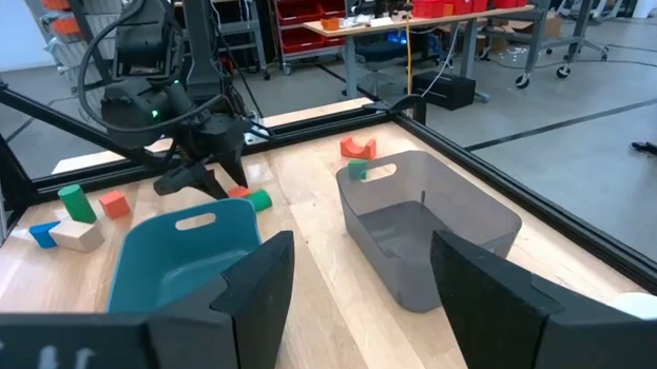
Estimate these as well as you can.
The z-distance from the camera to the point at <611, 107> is 8 ft.
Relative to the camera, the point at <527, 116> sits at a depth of 8 ft.
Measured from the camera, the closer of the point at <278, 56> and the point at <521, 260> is the point at <521, 260>.
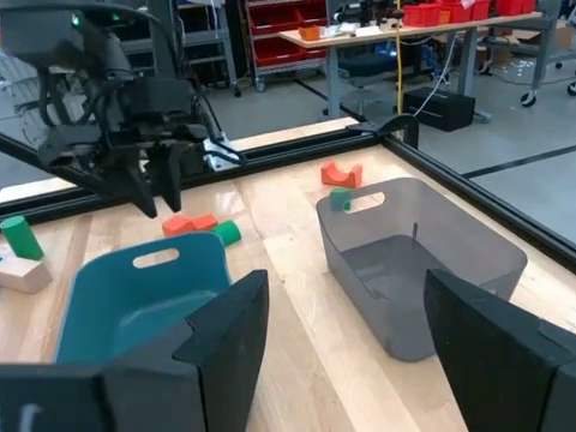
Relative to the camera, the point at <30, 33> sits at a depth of 1 ft.
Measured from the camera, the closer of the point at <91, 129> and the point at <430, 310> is the point at <430, 310>.
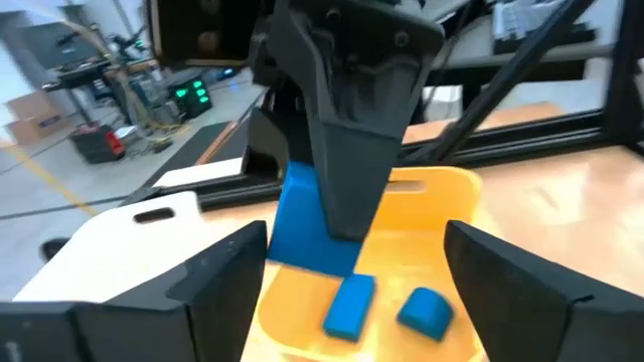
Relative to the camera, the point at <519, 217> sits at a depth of 1 ft.
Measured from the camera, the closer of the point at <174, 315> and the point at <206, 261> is the point at <174, 315>.
